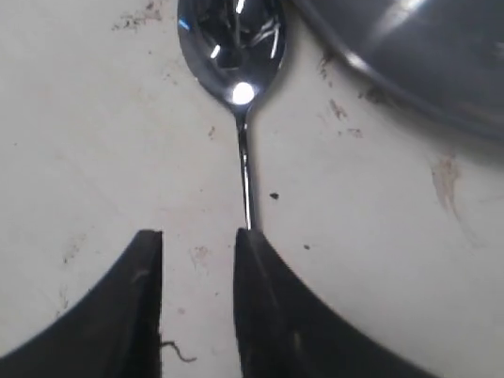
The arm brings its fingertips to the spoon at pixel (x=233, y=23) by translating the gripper 1 centimetre right, 5 centimetres up and 7 centimetres forward.
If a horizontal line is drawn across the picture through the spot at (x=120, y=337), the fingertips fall above it.
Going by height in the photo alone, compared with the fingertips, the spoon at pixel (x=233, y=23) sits higher.
